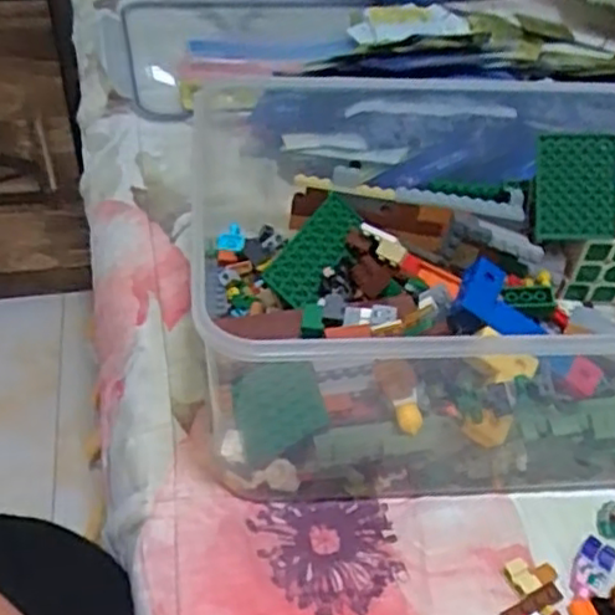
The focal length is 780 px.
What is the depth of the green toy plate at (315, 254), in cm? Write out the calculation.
Endpoints: (353, 208), (280, 298)
Actual size ≈ 7.0 cm
Size in pixels = √((353 − 280)² + (298 − 208)²) = 116 px
Depth = focal length × actual size / size in pixels = 780 × 7.0 / 116 = 47.1 cm
